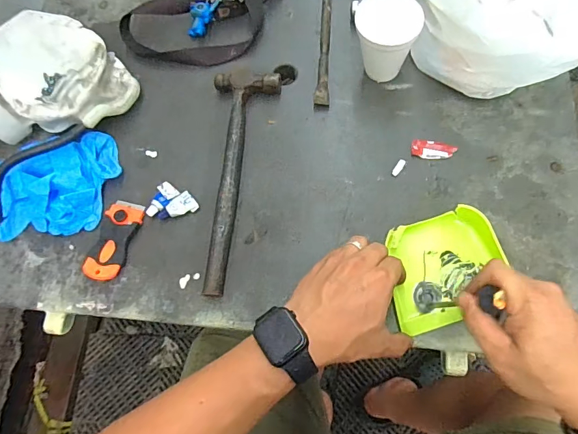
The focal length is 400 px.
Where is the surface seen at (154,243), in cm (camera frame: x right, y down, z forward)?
(-15.9, 3.0, 49.8)

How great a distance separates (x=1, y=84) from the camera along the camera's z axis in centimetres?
51.4

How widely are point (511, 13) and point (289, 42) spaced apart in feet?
0.975

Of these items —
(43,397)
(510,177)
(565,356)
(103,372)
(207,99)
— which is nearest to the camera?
(565,356)

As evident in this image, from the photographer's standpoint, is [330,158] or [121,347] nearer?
[330,158]

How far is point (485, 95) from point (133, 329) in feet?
3.288

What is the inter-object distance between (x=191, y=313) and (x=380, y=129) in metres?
0.321

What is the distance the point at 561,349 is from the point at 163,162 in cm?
47.4

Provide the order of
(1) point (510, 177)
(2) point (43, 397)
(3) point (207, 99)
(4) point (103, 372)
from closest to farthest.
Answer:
1. (1) point (510, 177)
2. (3) point (207, 99)
3. (4) point (103, 372)
4. (2) point (43, 397)

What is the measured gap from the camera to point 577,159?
46.0 cm

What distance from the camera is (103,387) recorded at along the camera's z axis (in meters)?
1.064

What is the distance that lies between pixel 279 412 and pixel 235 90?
16.90 inches

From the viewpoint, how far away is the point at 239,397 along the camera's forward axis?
33.7 cm

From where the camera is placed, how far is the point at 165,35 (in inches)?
22.84

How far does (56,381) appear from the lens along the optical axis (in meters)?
1.239

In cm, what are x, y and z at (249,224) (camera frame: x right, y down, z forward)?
(-4.6, 0.7, 49.0)

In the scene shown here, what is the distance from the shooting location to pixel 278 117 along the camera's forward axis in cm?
53.2

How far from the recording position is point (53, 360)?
4.049 feet

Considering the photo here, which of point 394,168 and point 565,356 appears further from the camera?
point 394,168

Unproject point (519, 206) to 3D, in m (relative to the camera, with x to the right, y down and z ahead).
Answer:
(0.276, -0.014, 0.453)

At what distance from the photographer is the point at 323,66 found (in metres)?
0.537

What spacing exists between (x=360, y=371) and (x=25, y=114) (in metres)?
0.882

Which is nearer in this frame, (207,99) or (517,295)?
(517,295)
